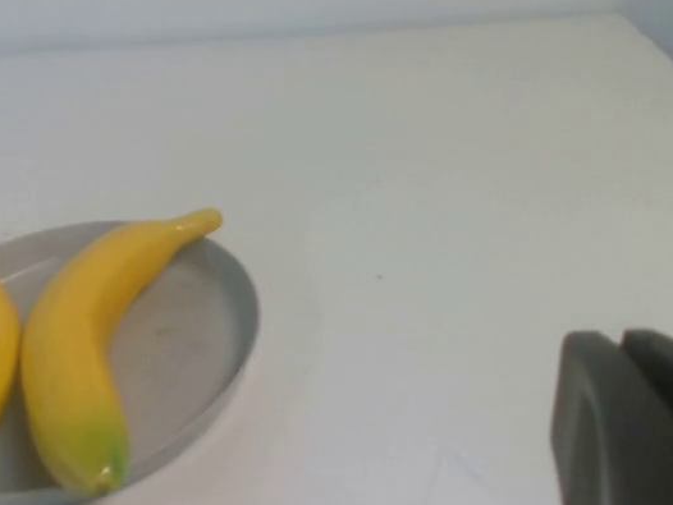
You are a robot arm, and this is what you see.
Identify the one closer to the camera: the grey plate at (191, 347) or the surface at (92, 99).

grey plate at (191, 347)

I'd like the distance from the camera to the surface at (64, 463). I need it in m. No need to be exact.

0.27

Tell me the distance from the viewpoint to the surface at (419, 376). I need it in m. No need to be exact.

0.35

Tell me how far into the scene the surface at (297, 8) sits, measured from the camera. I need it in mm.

664

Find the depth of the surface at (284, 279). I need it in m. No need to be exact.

0.41

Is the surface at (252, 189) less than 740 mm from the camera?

yes

